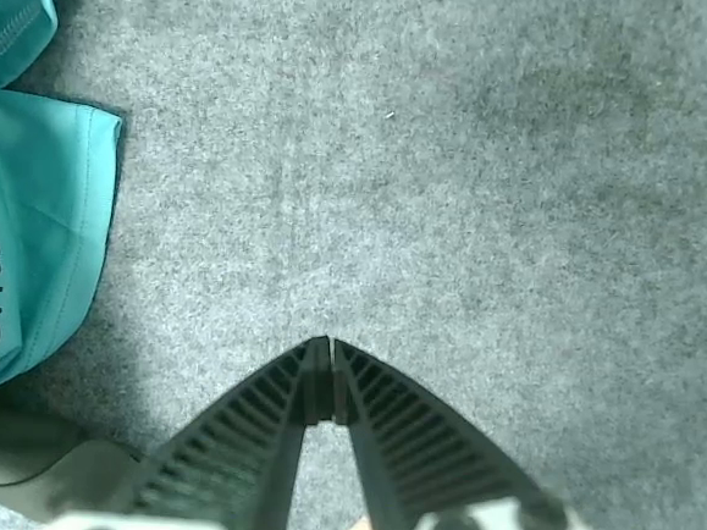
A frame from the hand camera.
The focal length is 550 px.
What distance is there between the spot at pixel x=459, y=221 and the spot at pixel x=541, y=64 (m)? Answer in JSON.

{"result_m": 0.060}

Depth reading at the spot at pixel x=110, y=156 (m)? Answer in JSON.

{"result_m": 0.203}

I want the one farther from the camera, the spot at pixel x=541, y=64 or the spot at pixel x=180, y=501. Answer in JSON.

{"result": "spot at pixel x=541, y=64"}

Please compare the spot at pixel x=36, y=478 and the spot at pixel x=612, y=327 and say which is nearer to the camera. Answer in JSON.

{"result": "spot at pixel x=36, y=478"}

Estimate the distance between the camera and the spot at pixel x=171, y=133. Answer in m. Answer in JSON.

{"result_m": 0.204}

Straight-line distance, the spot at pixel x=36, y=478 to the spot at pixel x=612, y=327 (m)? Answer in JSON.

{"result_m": 0.208}

